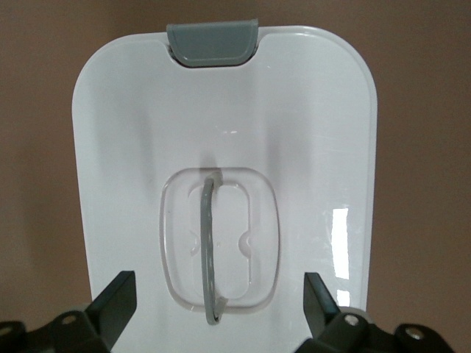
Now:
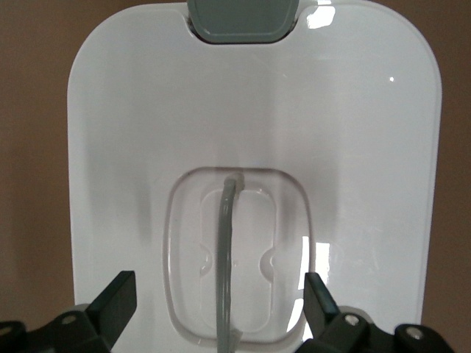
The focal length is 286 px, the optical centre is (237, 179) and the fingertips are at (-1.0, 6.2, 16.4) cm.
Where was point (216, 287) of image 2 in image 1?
[202, 266]
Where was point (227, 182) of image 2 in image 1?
[207, 181]
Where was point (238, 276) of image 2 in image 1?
[221, 254]
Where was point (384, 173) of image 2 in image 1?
[333, 168]
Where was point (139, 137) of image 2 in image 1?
[135, 146]
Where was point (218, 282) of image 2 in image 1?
[203, 263]
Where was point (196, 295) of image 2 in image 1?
[189, 271]
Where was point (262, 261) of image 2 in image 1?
[240, 241]
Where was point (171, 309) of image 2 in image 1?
[169, 283]
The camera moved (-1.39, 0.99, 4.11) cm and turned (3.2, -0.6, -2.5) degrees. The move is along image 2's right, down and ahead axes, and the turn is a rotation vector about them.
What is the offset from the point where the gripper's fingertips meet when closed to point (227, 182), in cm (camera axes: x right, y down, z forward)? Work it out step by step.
In image 1: (207, 181)
Lens distortion: small
Without the rotation = (207, 181) rotated by (-3.2, 0.6, 2.5) degrees = (210, 196)
Shift in x = 210 - 227 = -17 px
Pixels from centre = 210 - 237 = -27 px
Depth = (focal length * move right - pixels from centre * move ahead) / shift = (286 * (-1.39) - (-27) * 4.11) / (-17) = (-397.54 - (-110.97)) / (-17) = -286.57 / (-17) = 16.9 cm
Right of the camera = (x - centre x) * depth / focal length = (227 - 237) * 16.9 / 286 = -0.6 cm
Down from the camera = (y - centre y) * depth / focal length = (182 - 179) * 16.9 / 286 = 0.2 cm
From the fingertips = (right, down, depth) - fingertips = (-0.6, 0.2, 16.9) - (-1.0, 6.2, 16.4) = (0.4, -6.0, 0.5) cm
Would closing now pinch that exact spot? no
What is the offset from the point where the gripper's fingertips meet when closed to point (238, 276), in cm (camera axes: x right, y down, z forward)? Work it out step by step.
In image 1: (221, 254)
Lens distortion: small
Without the rotation = (221, 254) rotated by (-3.2, 0.6, 2.5) degrees = (220, 271)
Shift in x = 220 - 238 = -18 px
Pixels from centre = 220 - 237 = -17 px
Depth = (focal length * move right - pixels from centre * move ahead) / shift = (286 * (-1.39) - (-17) * 4.11) / (-18) = (-397.54 - (-69.87)) / (-18) = -327.67 / (-18) = 18.2 cm
Right of the camera = (x - centre x) * depth / focal length = (238 - 237) * 18.2 / 286 = 0.1 cm
Down from the camera = (y - centre y) * depth / focal length = (276 - 179) * 18.2 / 286 = 6.2 cm
From the fingertips = (right, down, depth) - fingertips = (0.1, 6.2, 18.2) - (-1.0, 6.2, 16.4) = (1.1, 0.0, 1.8) cm
Would closing now pinch that exact spot? no
